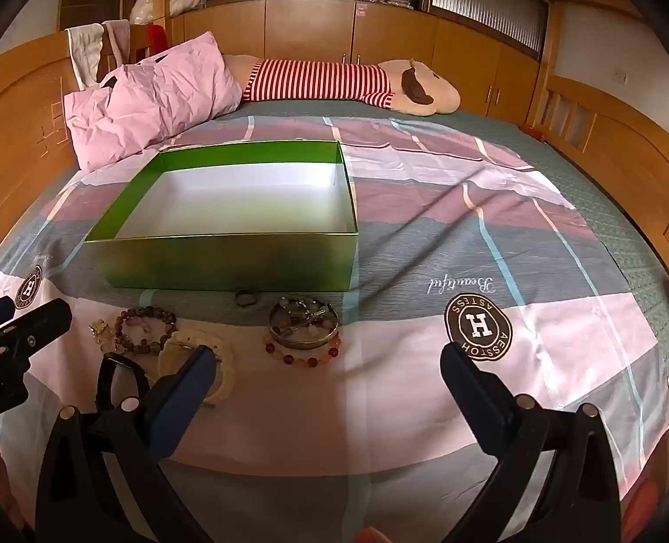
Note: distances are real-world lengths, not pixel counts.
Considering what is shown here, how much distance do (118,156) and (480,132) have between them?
45.76 inches

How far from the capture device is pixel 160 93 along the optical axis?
48.7 cm

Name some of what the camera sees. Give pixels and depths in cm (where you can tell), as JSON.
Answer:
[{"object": "cream bracelet", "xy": [228, 368]}, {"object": "checked sheet", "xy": [486, 246], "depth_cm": 32.6}, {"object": "small dark ring", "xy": [246, 297]}, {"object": "open green box", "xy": [228, 260], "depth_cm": 21.7}, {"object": "orange bead bracelet", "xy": [302, 330]}]

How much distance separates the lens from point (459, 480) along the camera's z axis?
13.8 centimetres

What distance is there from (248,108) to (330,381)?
2.883 feet

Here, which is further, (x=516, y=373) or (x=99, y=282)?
(x=99, y=282)

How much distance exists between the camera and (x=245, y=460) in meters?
0.149

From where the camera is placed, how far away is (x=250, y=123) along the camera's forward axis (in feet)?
2.003

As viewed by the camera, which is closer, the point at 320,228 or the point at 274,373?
the point at 274,373

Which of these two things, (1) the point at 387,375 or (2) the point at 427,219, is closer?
(1) the point at 387,375

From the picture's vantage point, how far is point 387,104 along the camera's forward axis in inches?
31.67

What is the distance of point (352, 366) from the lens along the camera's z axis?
209 mm

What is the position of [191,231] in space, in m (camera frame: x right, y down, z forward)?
(-0.181, -0.051, 0.305)

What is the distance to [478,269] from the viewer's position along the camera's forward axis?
0.973 feet

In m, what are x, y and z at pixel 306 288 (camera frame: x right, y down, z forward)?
(-0.027, 0.016, 0.253)

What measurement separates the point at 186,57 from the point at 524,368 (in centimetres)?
100.9

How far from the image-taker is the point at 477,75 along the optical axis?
0.943 metres

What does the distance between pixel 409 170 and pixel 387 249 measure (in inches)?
9.30
